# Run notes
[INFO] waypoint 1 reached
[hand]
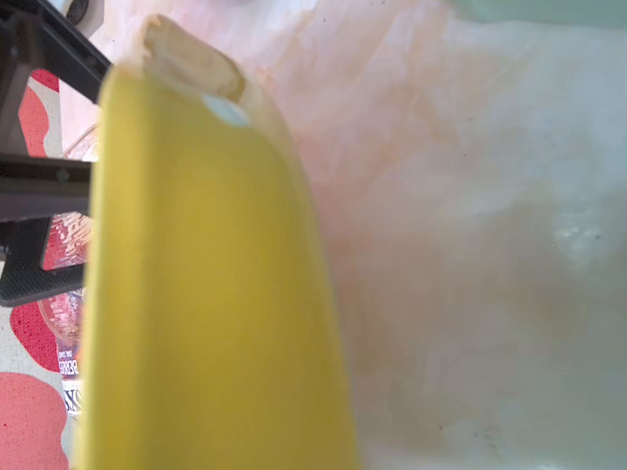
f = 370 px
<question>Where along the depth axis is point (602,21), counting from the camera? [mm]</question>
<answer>108 millimeters</answer>
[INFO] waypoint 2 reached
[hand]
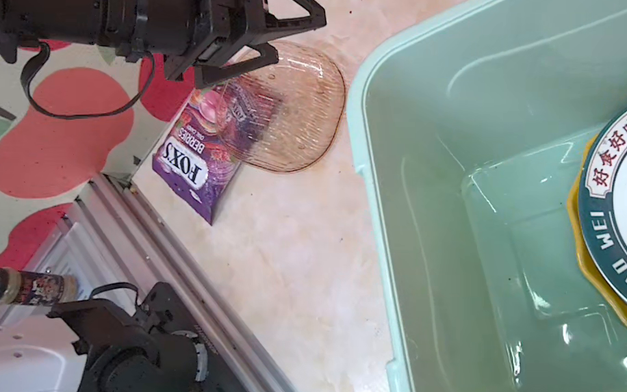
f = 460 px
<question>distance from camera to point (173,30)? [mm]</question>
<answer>342 millimeters</answer>
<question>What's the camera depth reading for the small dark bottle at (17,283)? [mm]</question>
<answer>621 millimeters</answer>
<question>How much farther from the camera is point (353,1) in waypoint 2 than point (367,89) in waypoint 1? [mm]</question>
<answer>406 millimeters</answer>
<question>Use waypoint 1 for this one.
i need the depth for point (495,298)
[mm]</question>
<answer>125 millimeters</answer>
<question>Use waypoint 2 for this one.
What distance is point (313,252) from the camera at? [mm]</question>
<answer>501 millimeters</answer>
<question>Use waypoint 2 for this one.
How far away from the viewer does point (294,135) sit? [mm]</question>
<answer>552 millimeters</answer>
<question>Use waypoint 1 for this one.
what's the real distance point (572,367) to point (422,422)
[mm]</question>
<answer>51 millimeters</answer>
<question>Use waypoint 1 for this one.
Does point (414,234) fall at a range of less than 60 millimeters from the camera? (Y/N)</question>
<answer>N</answer>
